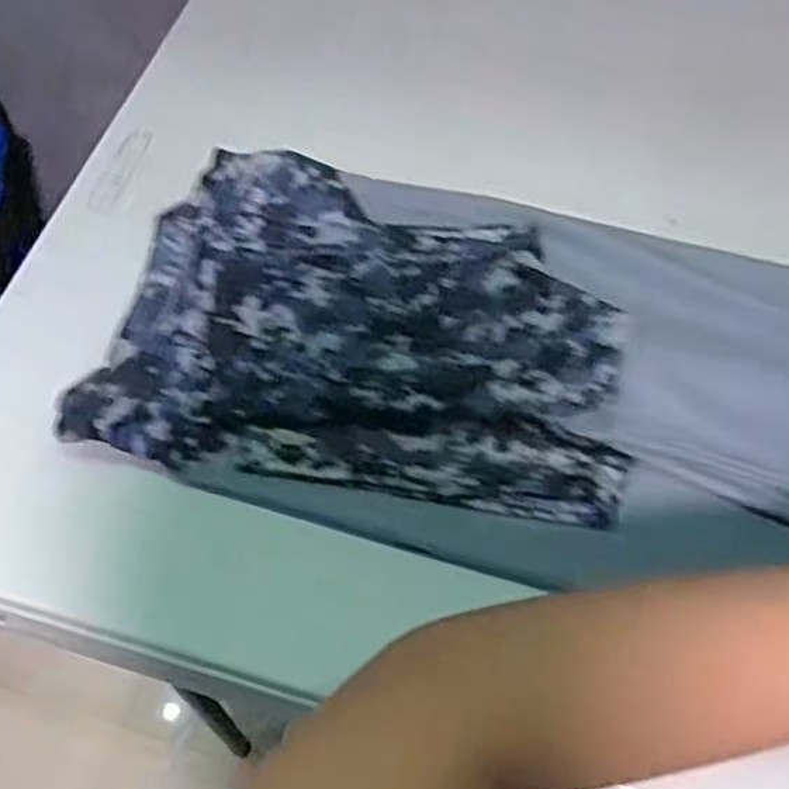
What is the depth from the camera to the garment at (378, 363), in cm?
46.4
